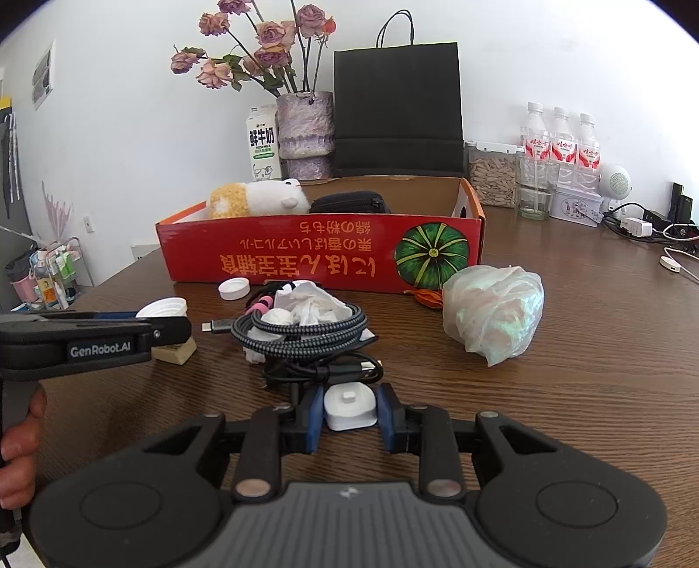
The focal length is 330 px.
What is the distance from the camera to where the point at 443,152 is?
53.5 cm

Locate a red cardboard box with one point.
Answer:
(323, 258)

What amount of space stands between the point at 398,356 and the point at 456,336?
0.04m

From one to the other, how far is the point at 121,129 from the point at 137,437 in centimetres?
127.3

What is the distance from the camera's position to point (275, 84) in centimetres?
55.1

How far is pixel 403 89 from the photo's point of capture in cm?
50.0

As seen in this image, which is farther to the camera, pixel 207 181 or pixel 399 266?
pixel 207 181

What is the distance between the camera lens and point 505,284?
165 mm

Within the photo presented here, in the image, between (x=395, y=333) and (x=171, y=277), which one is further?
(x=171, y=277)

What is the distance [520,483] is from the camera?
5.2cm

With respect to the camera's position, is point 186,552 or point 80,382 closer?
point 186,552

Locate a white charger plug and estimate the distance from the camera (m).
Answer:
[349, 408], 0.144 m

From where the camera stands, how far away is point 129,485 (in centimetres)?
4.7

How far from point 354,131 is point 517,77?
1.255 feet

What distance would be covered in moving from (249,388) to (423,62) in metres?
0.61

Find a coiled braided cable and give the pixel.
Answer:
(302,328)

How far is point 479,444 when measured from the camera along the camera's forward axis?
0.08 meters

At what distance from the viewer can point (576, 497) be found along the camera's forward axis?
4.4 cm

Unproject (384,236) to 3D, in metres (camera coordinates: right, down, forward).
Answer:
(0.026, -0.062, 0.247)

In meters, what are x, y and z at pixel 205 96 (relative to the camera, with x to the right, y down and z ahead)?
(-0.419, -0.636, 0.716)
